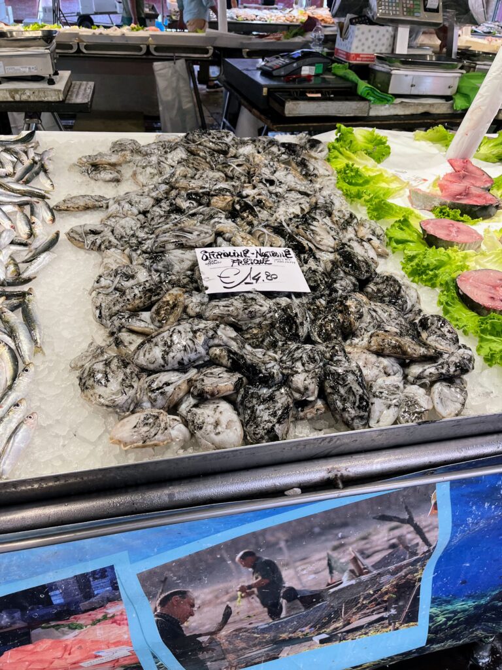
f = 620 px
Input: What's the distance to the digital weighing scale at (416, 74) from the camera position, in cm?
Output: 193.1 cm
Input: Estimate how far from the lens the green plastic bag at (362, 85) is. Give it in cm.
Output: 190.9 cm
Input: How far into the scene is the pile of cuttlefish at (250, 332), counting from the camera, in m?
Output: 1.062 m
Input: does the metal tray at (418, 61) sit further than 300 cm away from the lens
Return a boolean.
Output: False
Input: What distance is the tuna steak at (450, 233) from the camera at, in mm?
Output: 1336 mm
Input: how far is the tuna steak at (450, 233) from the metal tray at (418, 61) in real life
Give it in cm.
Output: 89.9 cm
